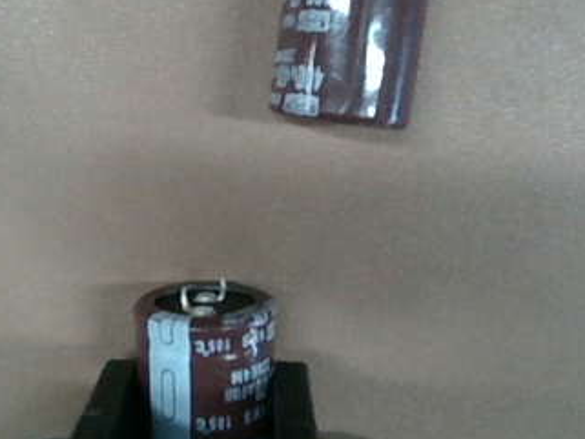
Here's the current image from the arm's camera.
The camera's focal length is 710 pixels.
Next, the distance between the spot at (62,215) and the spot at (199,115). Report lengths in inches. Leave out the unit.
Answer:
1.5
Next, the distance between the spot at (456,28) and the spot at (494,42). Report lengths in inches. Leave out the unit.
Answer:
0.4
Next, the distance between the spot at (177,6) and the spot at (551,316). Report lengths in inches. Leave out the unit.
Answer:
4.7
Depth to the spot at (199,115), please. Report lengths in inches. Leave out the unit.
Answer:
6.3
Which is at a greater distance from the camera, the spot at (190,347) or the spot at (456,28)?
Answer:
spot at (456,28)
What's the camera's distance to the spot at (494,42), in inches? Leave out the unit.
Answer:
6.6
